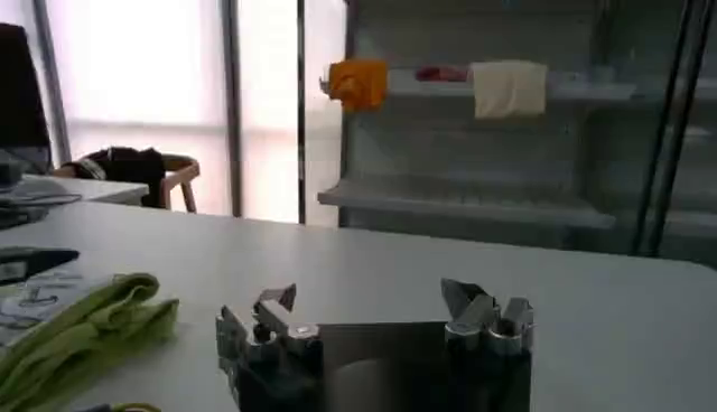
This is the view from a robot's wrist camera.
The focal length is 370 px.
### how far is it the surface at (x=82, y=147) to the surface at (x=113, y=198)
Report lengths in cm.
184.8 cm

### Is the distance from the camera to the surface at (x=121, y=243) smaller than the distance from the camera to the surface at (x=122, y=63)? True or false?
true

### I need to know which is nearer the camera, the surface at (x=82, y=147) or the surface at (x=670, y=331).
the surface at (x=670, y=331)

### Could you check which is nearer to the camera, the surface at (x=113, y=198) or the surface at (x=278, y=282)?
the surface at (x=278, y=282)

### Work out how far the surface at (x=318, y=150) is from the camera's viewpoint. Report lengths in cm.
132.4 cm

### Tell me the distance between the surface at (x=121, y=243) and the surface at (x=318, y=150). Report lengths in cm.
82.7 cm

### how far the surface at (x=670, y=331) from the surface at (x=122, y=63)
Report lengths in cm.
257.6 cm

